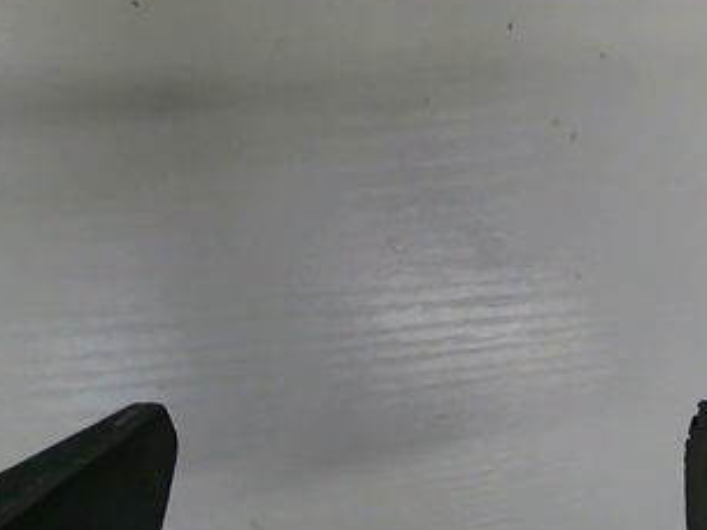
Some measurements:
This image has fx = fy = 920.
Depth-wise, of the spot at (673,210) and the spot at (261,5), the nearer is the spot at (261,5).
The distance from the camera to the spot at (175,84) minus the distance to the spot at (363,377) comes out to -35 mm.
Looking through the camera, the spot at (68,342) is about 203 mm away.
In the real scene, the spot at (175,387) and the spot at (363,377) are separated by 46 mm, point to point.
